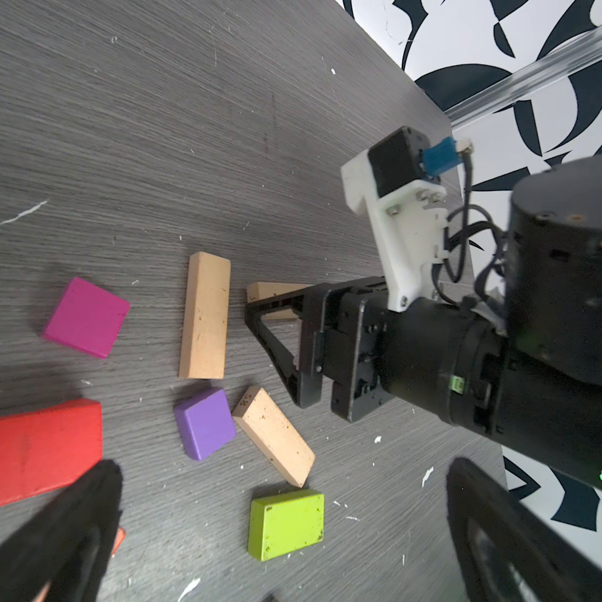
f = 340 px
- From the camera's view, which way would the magenta cube at pixel [85, 324] have to be slid to move it toward the gripper, left or right?
- right
- If the gripper closed right now aiming at the purple cube at pixel [205, 423], on which side of the gripper, from the camera's view, would the purple cube at pixel [205, 423] be left behind, left or right?
- left
- From the camera's view, which way would the magenta cube at pixel [85, 324] have to be slid to move it toward the gripper, left or right?
- right
